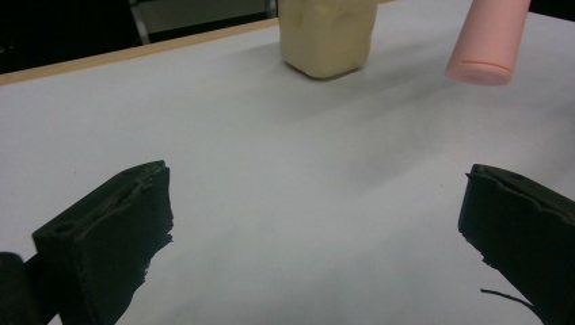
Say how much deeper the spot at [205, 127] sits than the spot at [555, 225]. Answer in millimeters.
195 millimetres
